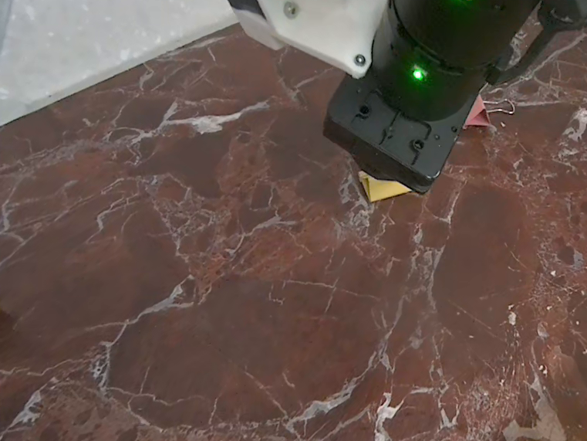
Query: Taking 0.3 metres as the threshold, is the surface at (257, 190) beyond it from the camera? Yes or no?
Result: yes
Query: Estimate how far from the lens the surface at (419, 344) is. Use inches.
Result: About 13.0 inches.
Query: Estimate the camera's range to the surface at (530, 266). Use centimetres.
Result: Around 35.4 centimetres.
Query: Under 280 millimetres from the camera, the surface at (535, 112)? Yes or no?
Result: no
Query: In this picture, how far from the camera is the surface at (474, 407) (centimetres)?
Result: Close to 29.9 centimetres.
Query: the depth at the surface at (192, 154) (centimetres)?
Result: 45.7 centimetres or so.
